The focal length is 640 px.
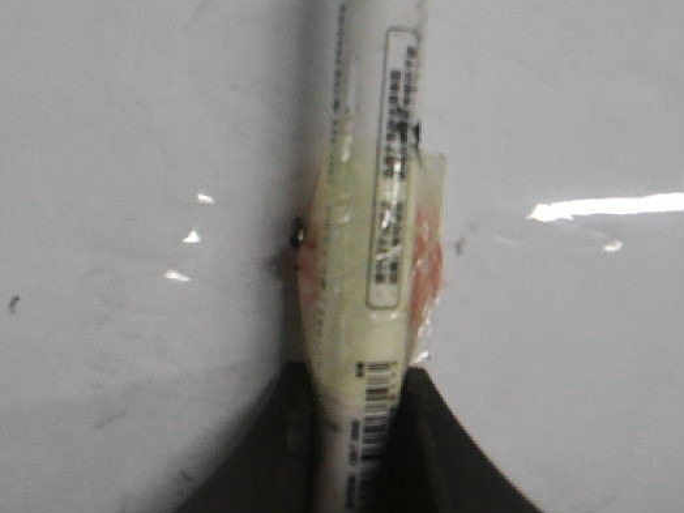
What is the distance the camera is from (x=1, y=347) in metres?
0.109

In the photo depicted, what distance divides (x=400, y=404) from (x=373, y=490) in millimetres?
14

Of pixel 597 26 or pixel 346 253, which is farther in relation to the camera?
pixel 597 26

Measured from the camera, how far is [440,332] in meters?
0.132

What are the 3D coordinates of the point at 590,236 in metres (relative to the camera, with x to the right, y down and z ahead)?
(0.054, -0.004, 0.140)

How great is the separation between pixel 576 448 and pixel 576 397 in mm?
12

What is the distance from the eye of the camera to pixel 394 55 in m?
0.096

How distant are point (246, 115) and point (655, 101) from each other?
0.091 meters

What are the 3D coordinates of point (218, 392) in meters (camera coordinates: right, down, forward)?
(-0.023, 0.025, 0.120)

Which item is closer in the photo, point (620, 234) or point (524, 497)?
point (524, 497)

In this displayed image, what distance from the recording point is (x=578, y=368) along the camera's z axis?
0.470ft

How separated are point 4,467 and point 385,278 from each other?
0.236ft

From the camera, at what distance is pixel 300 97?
117 millimetres

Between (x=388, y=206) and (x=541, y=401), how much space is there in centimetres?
6.9

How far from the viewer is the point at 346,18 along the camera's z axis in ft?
0.318

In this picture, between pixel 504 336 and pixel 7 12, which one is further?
pixel 504 336

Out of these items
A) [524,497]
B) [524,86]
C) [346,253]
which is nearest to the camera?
[524,497]

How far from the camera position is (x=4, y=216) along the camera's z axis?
0.349ft

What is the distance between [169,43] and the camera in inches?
4.32

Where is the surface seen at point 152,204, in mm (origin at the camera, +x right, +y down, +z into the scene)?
(-33, -9, 112)

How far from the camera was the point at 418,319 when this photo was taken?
0.418 ft

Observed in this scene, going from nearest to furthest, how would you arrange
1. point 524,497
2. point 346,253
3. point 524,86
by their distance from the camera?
point 524,497 < point 346,253 < point 524,86
